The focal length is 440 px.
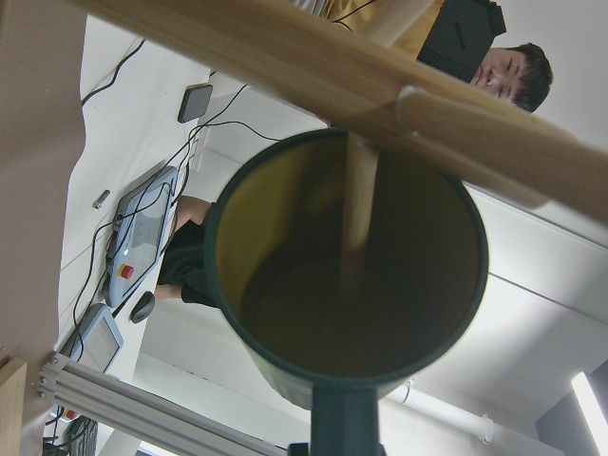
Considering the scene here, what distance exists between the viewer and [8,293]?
41.9 centimetres

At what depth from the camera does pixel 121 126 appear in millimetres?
739

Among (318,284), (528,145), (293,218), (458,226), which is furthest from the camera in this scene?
(318,284)

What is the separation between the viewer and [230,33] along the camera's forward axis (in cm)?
11.4

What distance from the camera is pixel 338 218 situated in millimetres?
168

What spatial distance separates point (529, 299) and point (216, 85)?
2.311 metres

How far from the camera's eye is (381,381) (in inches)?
3.96

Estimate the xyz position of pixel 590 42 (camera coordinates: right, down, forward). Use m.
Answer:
(1.281, -0.844, 1.966)

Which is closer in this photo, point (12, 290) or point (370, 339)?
point (370, 339)

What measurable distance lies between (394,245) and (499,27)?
2.864 feet

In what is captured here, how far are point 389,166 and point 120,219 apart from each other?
2.687 feet

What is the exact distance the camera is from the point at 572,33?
1963 millimetres

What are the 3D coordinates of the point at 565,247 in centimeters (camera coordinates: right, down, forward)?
(145.3, 9.4, 245.4)

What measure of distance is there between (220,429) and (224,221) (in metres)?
0.530

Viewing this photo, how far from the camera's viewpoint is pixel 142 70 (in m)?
0.730

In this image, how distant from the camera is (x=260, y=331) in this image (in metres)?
0.176

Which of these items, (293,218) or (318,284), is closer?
(293,218)

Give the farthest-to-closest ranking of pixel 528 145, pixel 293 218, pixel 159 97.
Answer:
1. pixel 159 97
2. pixel 293 218
3. pixel 528 145

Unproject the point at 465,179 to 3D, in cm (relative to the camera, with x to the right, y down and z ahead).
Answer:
(4.4, -1.4, 12.2)

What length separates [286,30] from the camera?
0.369 ft

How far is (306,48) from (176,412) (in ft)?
1.856

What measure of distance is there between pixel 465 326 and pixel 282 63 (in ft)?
0.267

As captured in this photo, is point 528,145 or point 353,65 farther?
point 353,65
